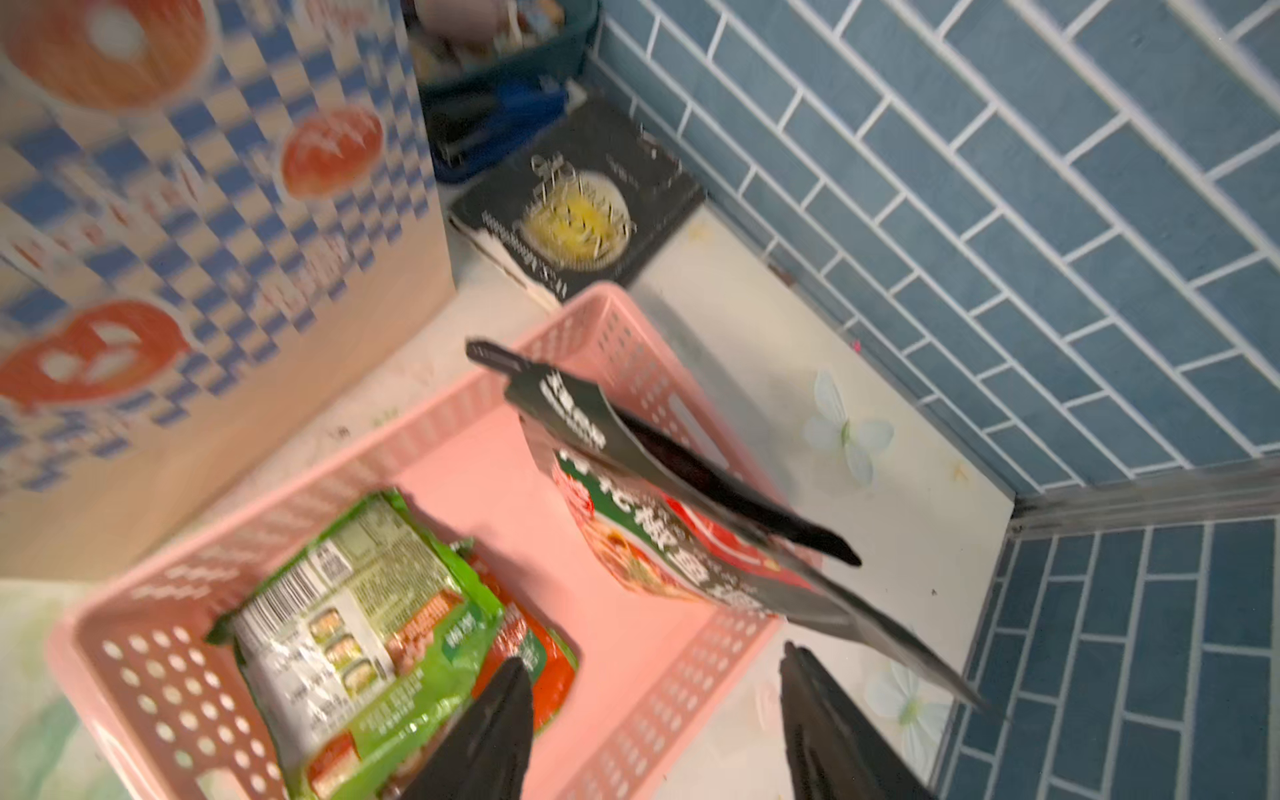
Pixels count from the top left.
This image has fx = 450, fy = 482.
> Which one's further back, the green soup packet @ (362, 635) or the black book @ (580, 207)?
The black book.
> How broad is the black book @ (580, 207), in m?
Roughly 0.16 m.
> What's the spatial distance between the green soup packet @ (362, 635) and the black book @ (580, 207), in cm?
Roughly 37 cm.
